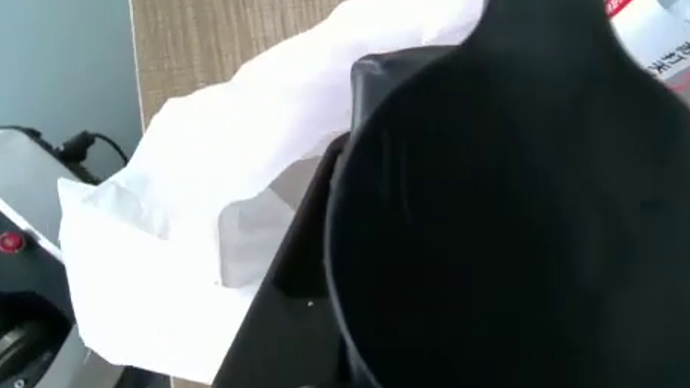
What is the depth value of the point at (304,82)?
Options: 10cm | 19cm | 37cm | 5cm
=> 19cm
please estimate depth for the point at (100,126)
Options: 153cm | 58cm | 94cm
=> 94cm
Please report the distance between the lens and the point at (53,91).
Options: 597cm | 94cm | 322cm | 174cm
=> 94cm
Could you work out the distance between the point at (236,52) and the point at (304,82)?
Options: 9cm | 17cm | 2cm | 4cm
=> 9cm
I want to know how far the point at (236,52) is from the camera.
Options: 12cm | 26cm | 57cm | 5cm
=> 26cm
